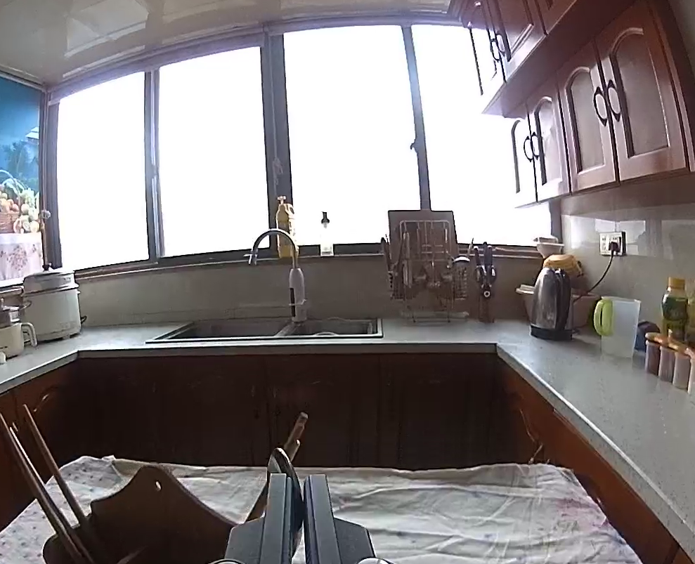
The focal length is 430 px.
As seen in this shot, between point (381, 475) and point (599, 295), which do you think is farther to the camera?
point (599, 295)

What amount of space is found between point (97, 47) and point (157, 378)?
73.28 inches

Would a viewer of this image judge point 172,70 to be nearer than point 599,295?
No

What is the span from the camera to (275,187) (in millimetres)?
1999

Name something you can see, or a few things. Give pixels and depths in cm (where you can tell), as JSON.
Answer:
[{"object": "sink", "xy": [269, 329]}, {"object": "white flowered cloth", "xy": [480, 546], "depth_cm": 40.5}, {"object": "spoon", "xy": [283, 463]}, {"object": "holder", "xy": [157, 525], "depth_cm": 24.9}]

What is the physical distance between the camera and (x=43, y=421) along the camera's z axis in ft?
3.594

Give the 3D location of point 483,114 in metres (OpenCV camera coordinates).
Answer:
(0.612, -0.767, 1.780)

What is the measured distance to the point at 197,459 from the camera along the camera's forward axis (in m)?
1.325

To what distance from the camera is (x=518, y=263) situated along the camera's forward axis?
1.738m

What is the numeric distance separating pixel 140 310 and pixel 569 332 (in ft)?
5.970

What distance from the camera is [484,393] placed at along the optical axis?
123.4 cm

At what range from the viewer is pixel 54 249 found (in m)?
2.046

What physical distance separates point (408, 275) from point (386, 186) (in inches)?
22.12

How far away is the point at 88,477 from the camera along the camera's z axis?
1.741ft

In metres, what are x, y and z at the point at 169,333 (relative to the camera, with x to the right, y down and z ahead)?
(-0.676, 0.180, 1.542)

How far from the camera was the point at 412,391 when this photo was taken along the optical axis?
1259mm

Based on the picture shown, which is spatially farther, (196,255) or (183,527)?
(196,255)

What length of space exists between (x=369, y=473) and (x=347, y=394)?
2.387ft
